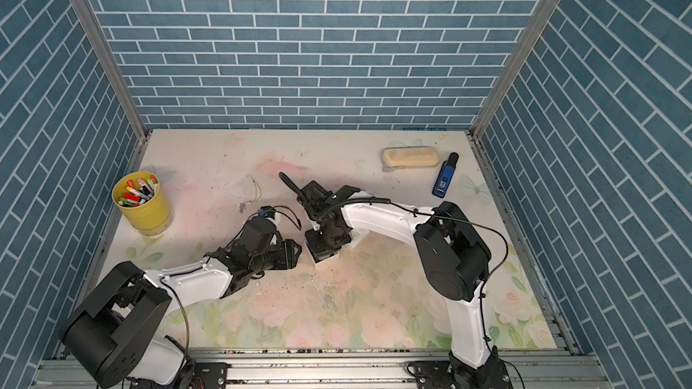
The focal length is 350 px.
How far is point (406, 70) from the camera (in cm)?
108.7
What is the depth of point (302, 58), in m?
1.05
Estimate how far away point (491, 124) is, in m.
1.21
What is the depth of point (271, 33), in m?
0.99
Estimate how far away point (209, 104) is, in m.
1.19
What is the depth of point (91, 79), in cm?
97.5
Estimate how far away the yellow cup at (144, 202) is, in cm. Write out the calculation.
Edge pixels: (122, 173), (167, 230)
Physical size ~ 19.3 cm
Apparent size = sqrt((167 - 122)**2 + (230 - 173)**2) = 73 px
Depth = focal length * physical size / apparent size = 350 * 19.3 / 73 = 92.5 cm
